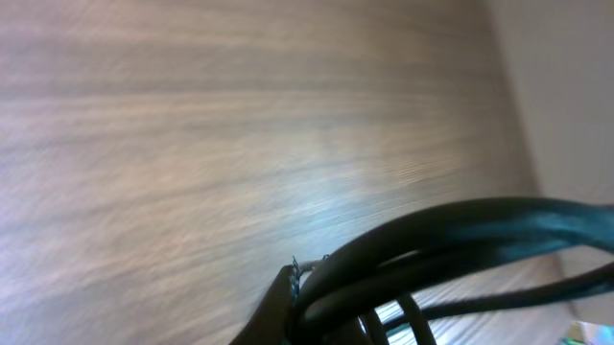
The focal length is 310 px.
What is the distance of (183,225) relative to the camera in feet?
0.95

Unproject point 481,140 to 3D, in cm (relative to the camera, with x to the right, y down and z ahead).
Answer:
(33.8, -6.5, 60.3)

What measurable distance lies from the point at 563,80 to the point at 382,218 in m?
0.54

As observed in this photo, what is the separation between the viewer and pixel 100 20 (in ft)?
0.92

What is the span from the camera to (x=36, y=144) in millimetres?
241

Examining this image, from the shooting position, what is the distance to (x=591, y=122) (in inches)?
24.17

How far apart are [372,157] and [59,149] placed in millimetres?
346

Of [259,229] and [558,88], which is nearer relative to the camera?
[259,229]

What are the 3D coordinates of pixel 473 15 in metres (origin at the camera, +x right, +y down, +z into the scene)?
(0.365, -0.347, 0.678)

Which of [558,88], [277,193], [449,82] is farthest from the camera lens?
[558,88]

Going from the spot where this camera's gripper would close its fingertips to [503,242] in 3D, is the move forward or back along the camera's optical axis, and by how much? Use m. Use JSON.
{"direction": "back", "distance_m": 0.017}

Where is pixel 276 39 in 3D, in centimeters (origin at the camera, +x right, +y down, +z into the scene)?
(-3.8, -16.5, 38.3)

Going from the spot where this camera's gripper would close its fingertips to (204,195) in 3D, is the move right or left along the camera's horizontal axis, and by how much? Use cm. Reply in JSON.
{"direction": "left", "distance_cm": 9.9}

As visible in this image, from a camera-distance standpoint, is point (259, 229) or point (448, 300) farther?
point (448, 300)

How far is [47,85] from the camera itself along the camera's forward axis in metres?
0.25

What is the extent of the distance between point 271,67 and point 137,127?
16.7 cm

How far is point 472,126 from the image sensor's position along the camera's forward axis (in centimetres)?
59.4

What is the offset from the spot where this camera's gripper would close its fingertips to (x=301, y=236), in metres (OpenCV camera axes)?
(-0.006, 0.037, 0.258)

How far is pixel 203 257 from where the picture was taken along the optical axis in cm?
29.3

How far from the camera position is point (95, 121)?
26.5 cm

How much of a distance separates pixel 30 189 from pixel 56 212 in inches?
0.96

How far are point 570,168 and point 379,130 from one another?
0.50 metres

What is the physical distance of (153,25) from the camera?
1.003ft

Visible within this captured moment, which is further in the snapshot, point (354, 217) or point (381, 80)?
point (381, 80)

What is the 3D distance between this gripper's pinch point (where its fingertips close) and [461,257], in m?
0.04

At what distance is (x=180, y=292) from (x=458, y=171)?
0.47 meters

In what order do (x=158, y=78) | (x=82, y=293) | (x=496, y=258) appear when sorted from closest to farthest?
(x=496, y=258), (x=82, y=293), (x=158, y=78)
